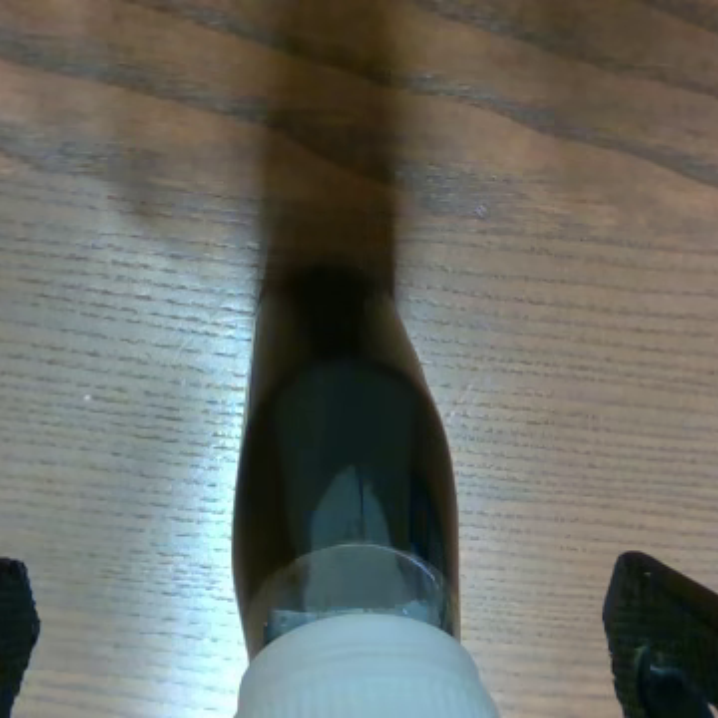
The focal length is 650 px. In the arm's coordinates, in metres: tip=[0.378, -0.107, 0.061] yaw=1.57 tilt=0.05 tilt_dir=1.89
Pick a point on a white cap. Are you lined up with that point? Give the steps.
White cap: pixel (363, 665)
Going straight down, the gripper lands at: (287, 367)
Offset right in the picture ~ 0.005 m
Offset up in the picture ~ 0.017 m, after correcting for the viewing angle (in raw pixels, the point is below the landing spot)
Picture right, in the arm's axes = (cos(yaw), sin(yaw)) = (cos(1.57), sin(1.57)) = (0.001, 1.000)
Picture up, in the arm's axes = (-sin(yaw), cos(yaw)) = (-1.000, 0.001)
Move = offset right * picture right + offset up * picture up = 0.005 * (0.001, 1.000) + 0.017 * (-1.000, 0.001) = (-0.017, 0.005) m
Target = tip + move = (0.378, -0.107) + (-0.017, 0.005) = (0.361, -0.102) m
Length of the move = sqrt((-0.017)**2 + 0.005**2) = 0.018 m
Lined up (within 0.02 m)? 0.018 < 0.02, so yes
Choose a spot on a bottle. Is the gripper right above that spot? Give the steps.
Bottle: pixel (346, 515)
Going straight down, the gripper lands at: (287, 367)
Offset right in the picture ~ 0.006 m
Offset up in the picture ~ 0.019 m, after correcting for the viewing angle (in raw pixels, the point is below the landing spot)
Picture right, in the arm's axes = (cos(yaw), sin(yaw)) = (cos(1.57), sin(1.57)) = (0.001, 1.000)
Picture up, in the arm's axes = (-sin(yaw), cos(yaw)) = (-1.000, 0.001)
Move = offset right * picture right + offset up * picture up = 0.006 * (0.001, 1.000) + 0.019 * (-1.000, 0.001) = (-0.019, 0.006) m
Target = tip + move = (0.378, -0.107) + (-0.019, 0.006) = (0.359, -0.101) m
Length of the move = sqrt((-0.019)**2 + 0.006**2) = 0.01992 m
Lined up (within 0.02 m)? 0.01992 < 0.02, so yes
